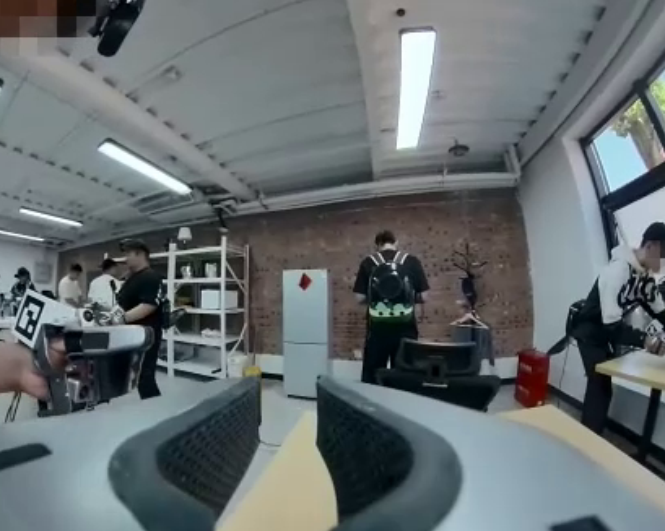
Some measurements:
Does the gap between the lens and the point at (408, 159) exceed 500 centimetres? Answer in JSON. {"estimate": false}
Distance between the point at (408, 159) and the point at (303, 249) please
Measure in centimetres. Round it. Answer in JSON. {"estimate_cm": 179}
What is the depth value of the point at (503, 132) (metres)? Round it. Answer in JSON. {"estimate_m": 2.30}
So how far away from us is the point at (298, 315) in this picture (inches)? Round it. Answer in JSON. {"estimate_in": 103}
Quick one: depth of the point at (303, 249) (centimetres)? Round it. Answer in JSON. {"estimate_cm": 332}
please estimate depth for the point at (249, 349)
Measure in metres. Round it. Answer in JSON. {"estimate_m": 3.26}
